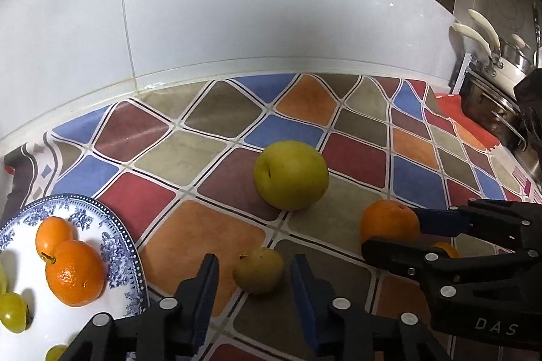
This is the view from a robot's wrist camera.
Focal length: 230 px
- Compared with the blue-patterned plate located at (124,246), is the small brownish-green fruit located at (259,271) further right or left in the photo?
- Right.
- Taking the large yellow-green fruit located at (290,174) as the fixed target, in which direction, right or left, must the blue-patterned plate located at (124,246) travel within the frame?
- Right.
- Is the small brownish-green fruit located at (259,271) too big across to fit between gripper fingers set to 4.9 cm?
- No.
